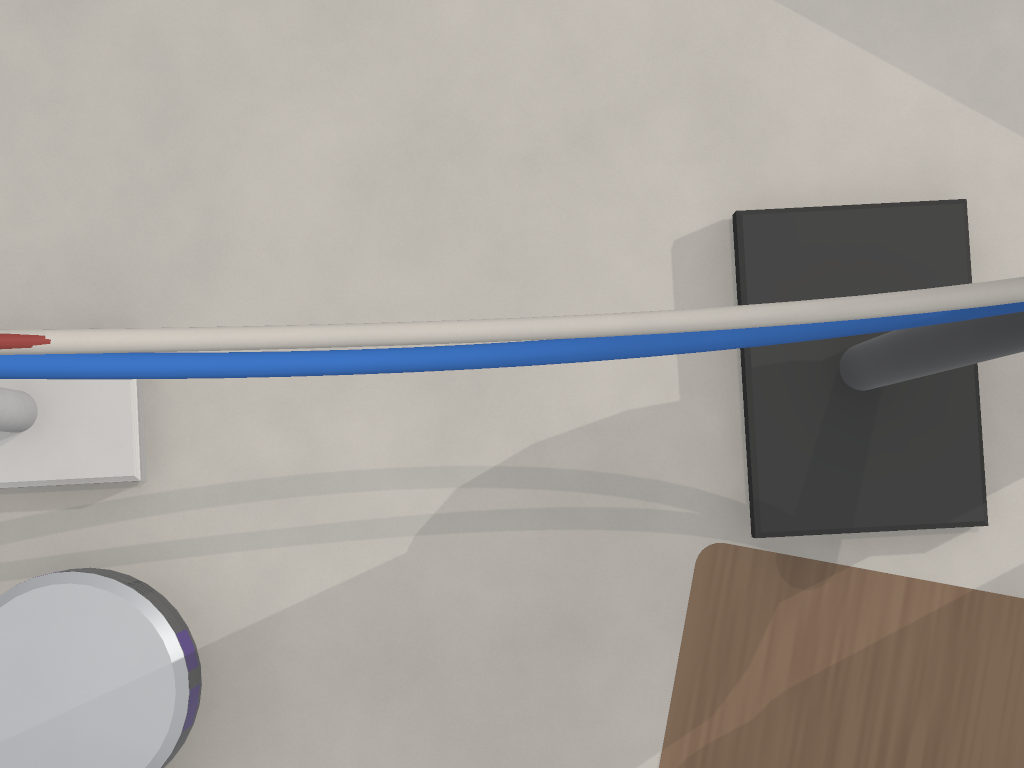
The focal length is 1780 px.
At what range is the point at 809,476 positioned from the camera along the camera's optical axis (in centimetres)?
65.4

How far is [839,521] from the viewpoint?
65.3 centimetres

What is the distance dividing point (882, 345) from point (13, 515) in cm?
32.6

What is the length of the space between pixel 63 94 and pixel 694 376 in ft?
0.862

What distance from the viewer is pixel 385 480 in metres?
0.669

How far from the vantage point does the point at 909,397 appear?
2.152 ft

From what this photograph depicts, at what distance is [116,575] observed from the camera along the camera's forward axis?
0.649 m

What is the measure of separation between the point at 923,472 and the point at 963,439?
1.9 cm

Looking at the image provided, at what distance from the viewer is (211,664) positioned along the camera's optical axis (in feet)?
2.181

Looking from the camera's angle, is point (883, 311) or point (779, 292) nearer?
point (883, 311)

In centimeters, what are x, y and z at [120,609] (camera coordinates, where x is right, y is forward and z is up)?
(-13.9, 63.1, -8.0)

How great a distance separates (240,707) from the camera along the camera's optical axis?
66.4cm

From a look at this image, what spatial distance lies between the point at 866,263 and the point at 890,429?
62 millimetres

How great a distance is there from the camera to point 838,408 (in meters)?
0.656

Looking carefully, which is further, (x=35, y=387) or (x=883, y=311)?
(x=35, y=387)

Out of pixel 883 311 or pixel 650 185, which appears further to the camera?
pixel 650 185

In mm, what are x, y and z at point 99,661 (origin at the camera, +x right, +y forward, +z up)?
(-146, 630, -98)

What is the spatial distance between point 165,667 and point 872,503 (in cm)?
26.3

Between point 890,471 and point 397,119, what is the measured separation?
0.227 metres

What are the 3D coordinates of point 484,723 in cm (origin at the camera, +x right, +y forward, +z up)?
(-1.0, 66.4, -12.7)

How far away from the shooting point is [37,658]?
63.0 centimetres
